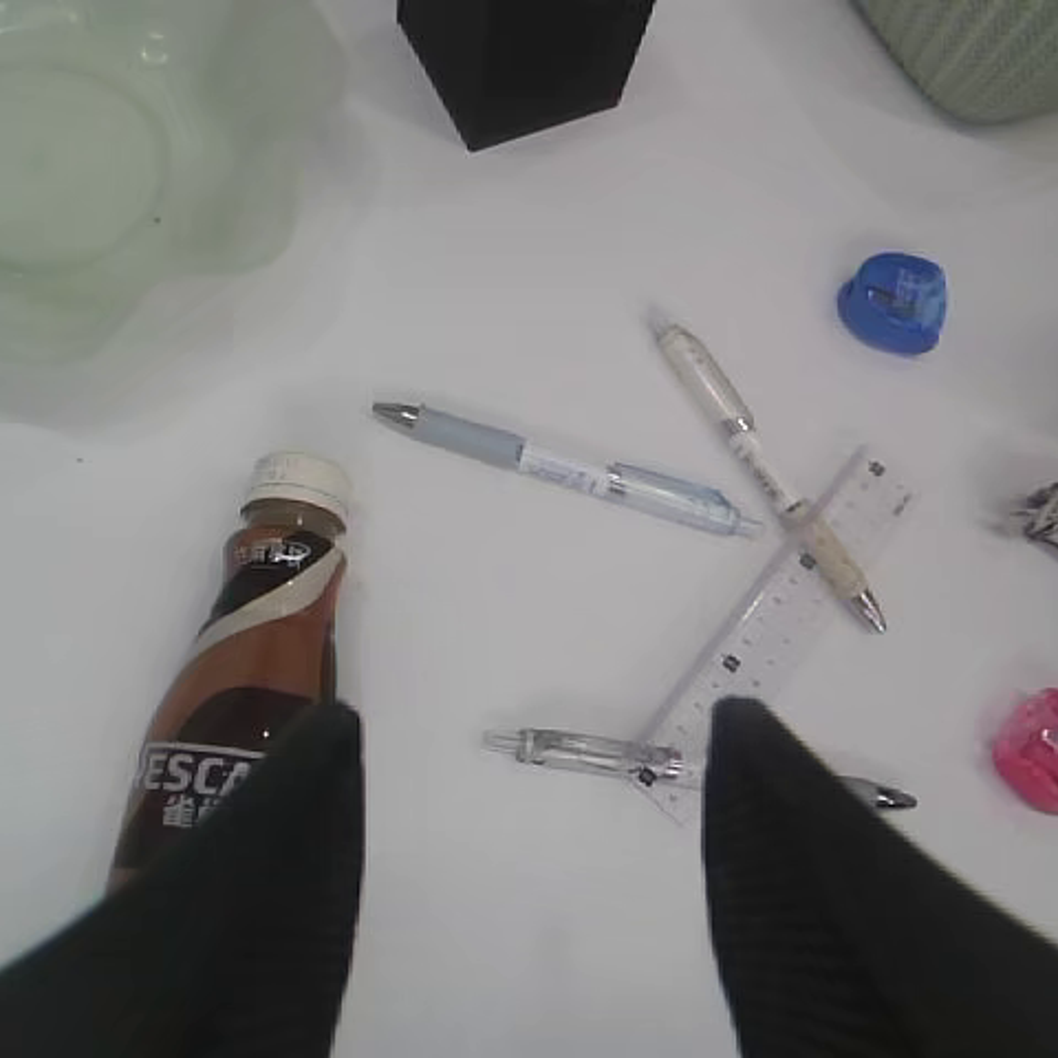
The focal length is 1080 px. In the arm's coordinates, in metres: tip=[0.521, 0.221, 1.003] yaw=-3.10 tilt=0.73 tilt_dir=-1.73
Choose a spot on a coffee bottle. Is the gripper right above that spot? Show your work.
Coffee bottle: pixel (258, 666)
Where the gripper would land: (389, 848)
Gap right in the picture ≈ -0.042 m
Gap up in the picture ≈ 0.047 m
Picture right, in the arm's axes = (cos(yaw), sin(yaw)) = (cos(-3.10), sin(-3.10)) = (-0.999, -0.042)
Picture up, in the arm's axes = (-sin(yaw), cos(yaw)) = (0.042, -0.999)
Move = gap right * picture right + gap up * picture up = -0.042 * (-0.999, -0.042) + 0.047 * (0.042, -0.999) = (0.044, -0.045) m
Goal = tip + move = (0.521, 0.221) + (0.044, -0.045) = (0.565, 0.176) m
Length of the move = sqrt(0.044^2 + (-0.045)^2) = 0.063 m
Lined up (within 0.02 m)? 0.063 >= 0.02, so no
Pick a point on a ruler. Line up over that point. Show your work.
Ruler: pixel (787, 607)
Where the gripper would land: (389, 848)
Gap right in the picture ≈ 0.138 m
Gap up in the picture ≈ 0.082 m
Picture right, in the arm's axes = (cos(yaw), sin(yaw)) = (cos(-3.10), sin(-3.10)) = (-0.999, -0.042)
Picture up, in the arm's axes = (-sin(yaw), cos(yaw)) = (0.042, -0.999)
Move = gap right * picture right + gap up * picture up = 0.138 * (-0.999, -0.042) + 0.082 * (0.042, -0.999) = (-0.134, -0.088) m
Goal = tip + move = (0.521, 0.221) + (-0.134, -0.088) = (0.387, 0.133) m
Length of the move = sqrt((-0.134)^2 + (-0.088)^2) = 0.160 m
Already lined up (within 0.02 m)? 0.160 >= 0.02, so no
